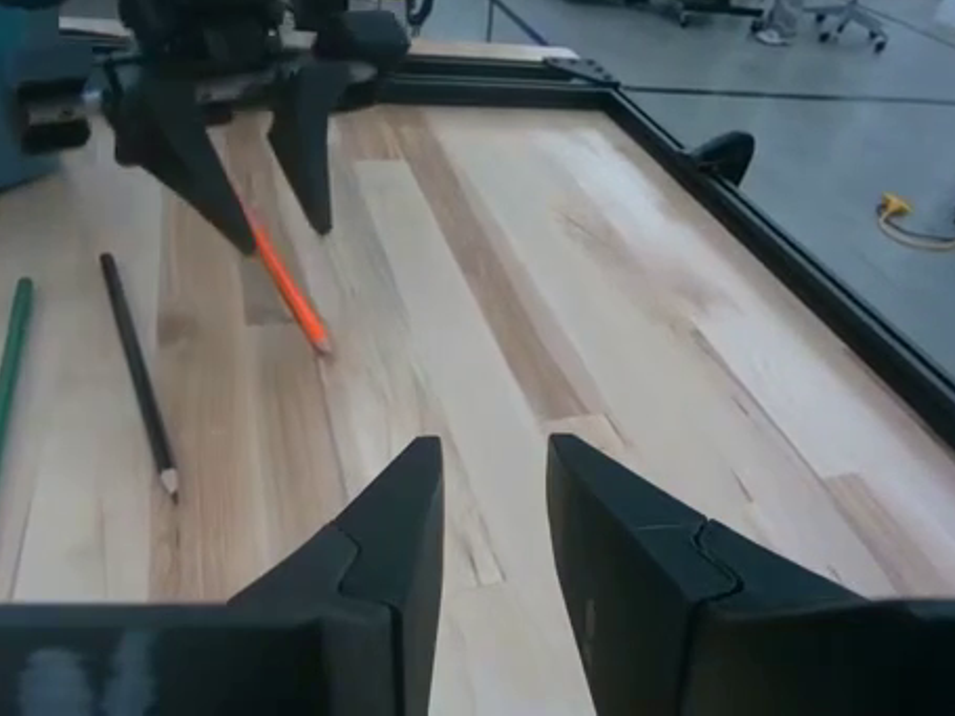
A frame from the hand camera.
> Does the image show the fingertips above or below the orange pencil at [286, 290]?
below
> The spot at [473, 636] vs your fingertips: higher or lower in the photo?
lower
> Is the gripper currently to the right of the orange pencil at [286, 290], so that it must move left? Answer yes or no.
yes
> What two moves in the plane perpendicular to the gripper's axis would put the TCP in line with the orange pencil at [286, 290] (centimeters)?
left by 9.2 cm; down by 5.1 cm
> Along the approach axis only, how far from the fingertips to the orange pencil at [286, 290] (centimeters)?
27.1 cm
